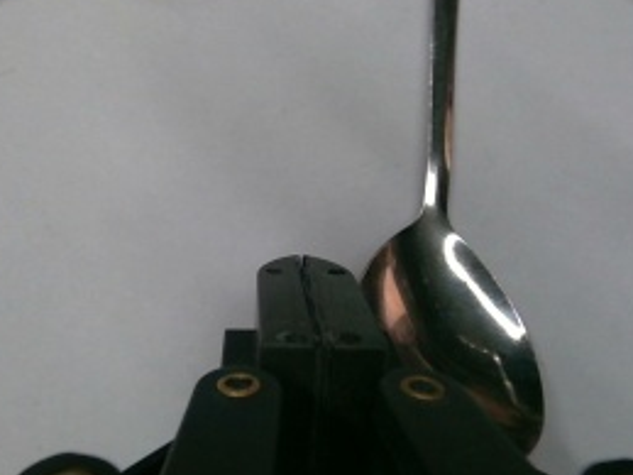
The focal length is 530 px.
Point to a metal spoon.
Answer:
(458, 314)

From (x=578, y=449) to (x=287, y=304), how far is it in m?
0.065

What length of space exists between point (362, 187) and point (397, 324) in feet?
0.126

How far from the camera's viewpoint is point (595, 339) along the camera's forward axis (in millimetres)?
114

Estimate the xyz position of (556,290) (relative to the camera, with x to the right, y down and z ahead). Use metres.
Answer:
(0.049, 0.011, 0.117)

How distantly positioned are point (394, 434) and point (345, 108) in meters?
0.082

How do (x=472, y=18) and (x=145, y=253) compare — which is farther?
(x=472, y=18)

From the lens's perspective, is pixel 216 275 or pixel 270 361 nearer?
pixel 270 361

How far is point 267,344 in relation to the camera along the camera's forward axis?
0.244 ft

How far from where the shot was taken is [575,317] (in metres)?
0.115

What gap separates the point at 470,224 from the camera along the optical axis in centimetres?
12.0

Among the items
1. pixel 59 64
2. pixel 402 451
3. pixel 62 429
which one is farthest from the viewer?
pixel 59 64

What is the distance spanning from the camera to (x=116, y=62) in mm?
129

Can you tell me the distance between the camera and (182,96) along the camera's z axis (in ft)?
0.415

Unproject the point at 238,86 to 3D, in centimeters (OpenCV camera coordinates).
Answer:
(-1.9, -3.6, 12.8)

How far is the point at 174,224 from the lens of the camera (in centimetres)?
11.6

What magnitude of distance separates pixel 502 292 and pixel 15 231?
0.105 metres

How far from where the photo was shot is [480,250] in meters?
0.119
